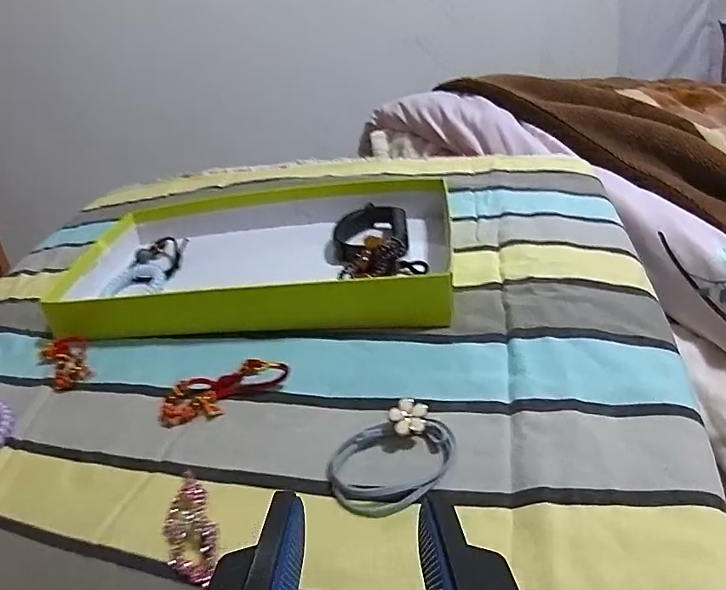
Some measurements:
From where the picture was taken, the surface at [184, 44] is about 121.3 centimeters away.
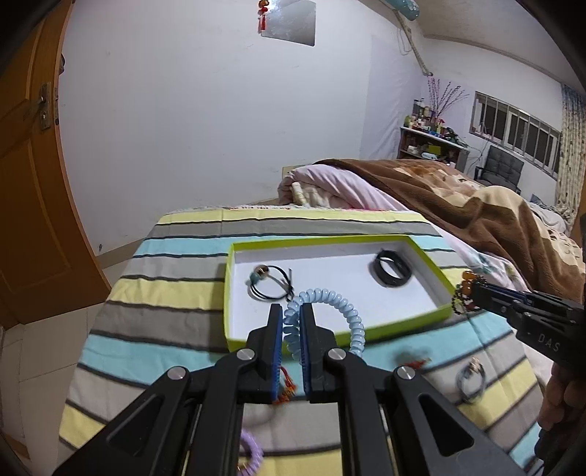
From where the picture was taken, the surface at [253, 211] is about 43.2 centimeters away.
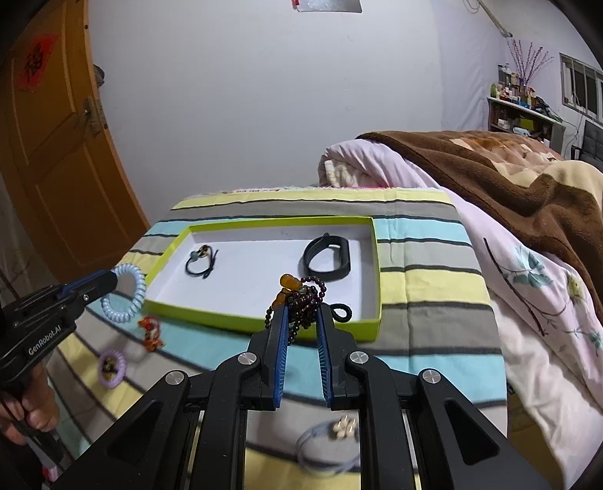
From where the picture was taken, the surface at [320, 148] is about 131.5 centimeters away.
